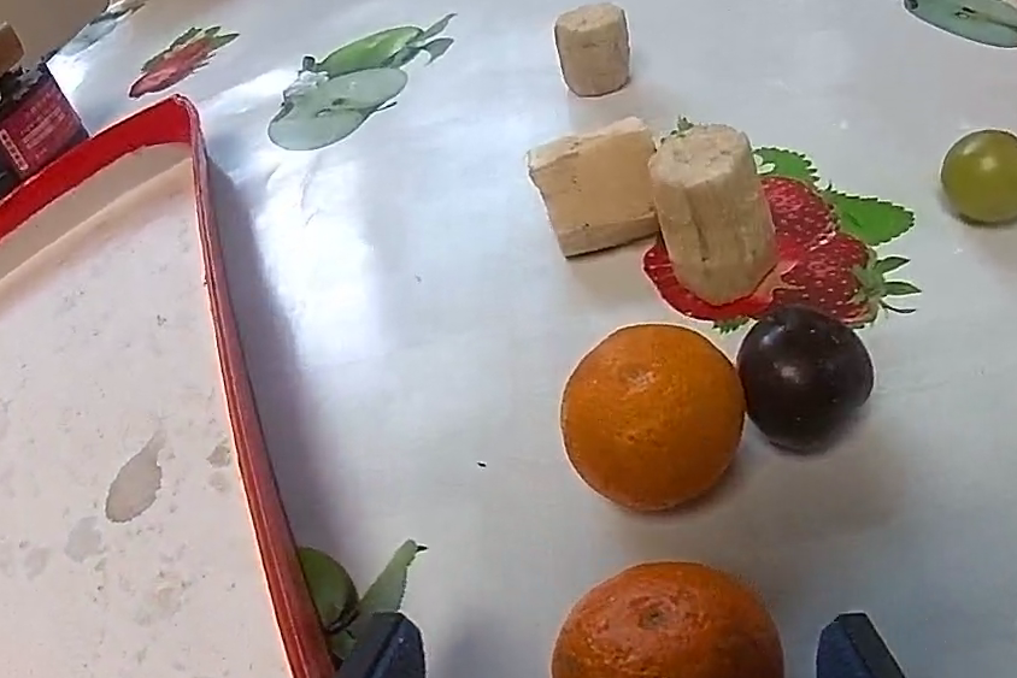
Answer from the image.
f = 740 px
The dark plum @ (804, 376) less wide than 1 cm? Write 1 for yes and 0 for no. 0
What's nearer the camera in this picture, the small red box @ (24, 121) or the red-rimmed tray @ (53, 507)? The red-rimmed tray.
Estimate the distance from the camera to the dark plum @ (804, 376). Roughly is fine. 14 cm.
